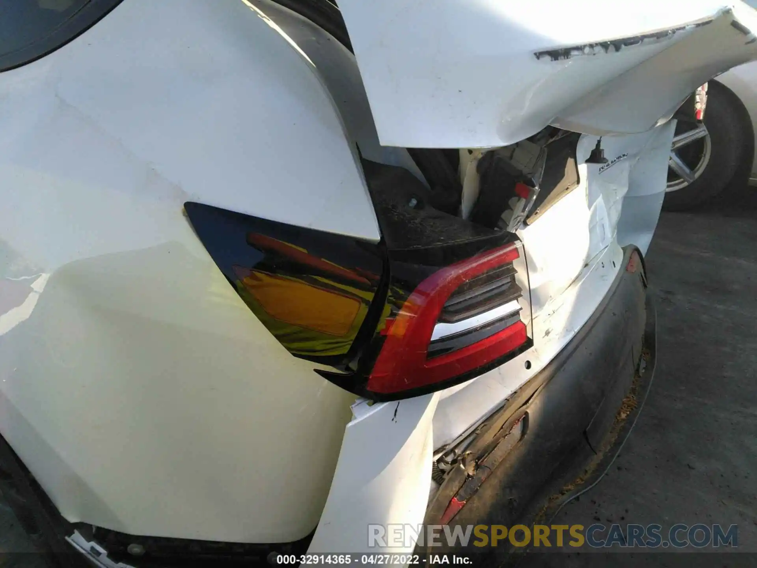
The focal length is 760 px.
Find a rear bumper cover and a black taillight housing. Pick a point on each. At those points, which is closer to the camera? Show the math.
Rear bumper cover: at (561, 415), depth ≈ 132.3 cm
Black taillight housing: at (381, 289), depth ≈ 98.8 cm
Depths: 98.8 < 132.3
Closer to the camera: black taillight housing
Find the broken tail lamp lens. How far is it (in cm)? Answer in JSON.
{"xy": [294, 279], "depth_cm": 97.6}
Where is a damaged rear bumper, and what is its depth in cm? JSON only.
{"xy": [493, 456], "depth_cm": 122.9}
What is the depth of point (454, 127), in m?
0.876
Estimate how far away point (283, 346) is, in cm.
101.2
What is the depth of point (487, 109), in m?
0.875
